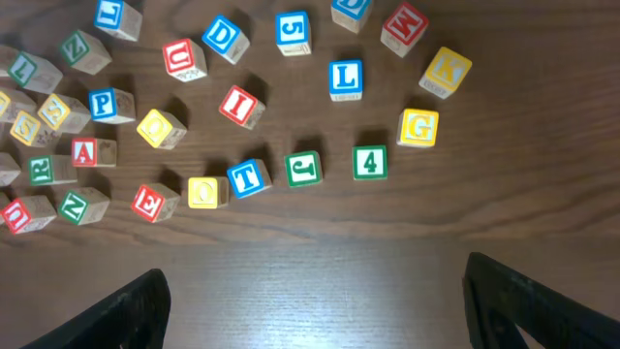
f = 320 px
To crop the cube near (450, 66) out of this picture while leaving the wooden block near (82, 48) in, which edge, right or left, should the crop come from?
Right
If this photo were printed on thin paper and viewed through the back against a light, would the cube near (450, 66) appear to the right or left of the wooden block near (82, 48)?
Left
